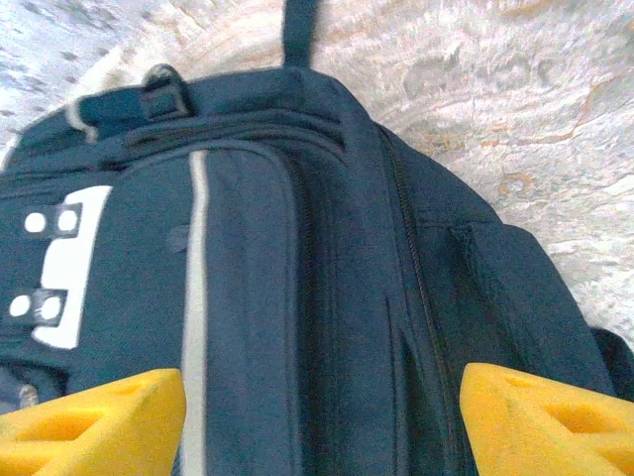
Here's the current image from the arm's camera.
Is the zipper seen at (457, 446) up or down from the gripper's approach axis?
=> down
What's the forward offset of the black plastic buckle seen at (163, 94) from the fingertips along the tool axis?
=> approximately 19 cm
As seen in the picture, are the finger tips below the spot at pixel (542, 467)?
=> no
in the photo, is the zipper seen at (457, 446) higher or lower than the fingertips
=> lower
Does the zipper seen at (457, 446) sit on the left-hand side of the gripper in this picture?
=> no
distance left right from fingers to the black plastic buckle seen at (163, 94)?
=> left 10 cm
